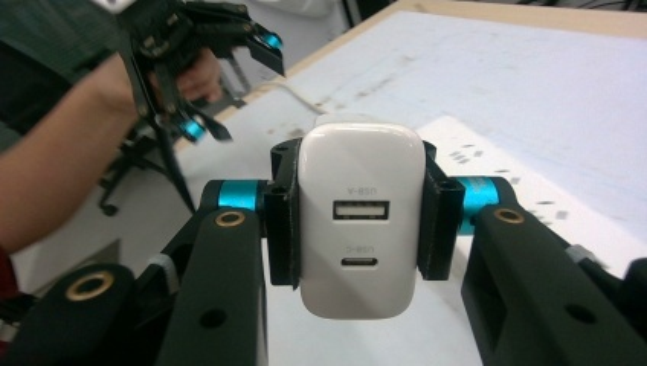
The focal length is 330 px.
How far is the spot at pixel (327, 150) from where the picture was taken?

0.088 m

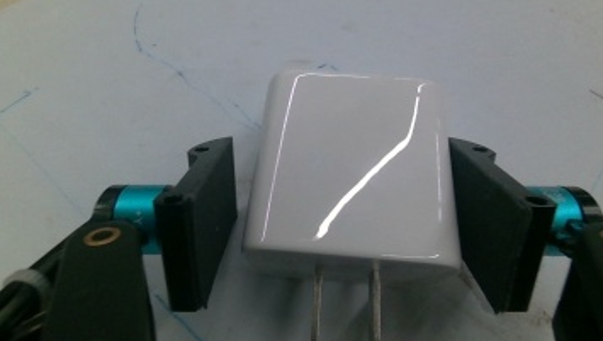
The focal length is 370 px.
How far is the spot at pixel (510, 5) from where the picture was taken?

0.143 m

